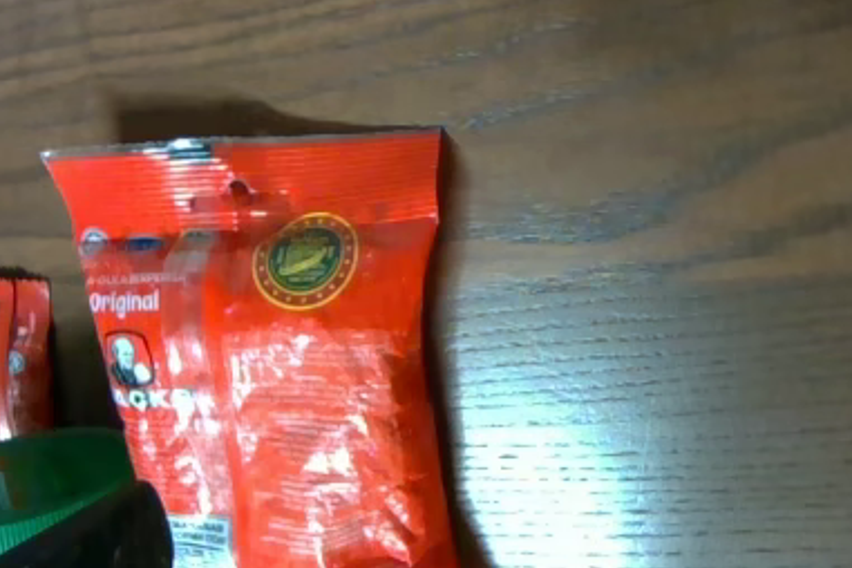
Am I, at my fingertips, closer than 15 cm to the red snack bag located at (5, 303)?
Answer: nope
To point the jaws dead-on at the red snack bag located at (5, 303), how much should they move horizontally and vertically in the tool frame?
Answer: 17.0 cm to the left, then 4.0 cm down
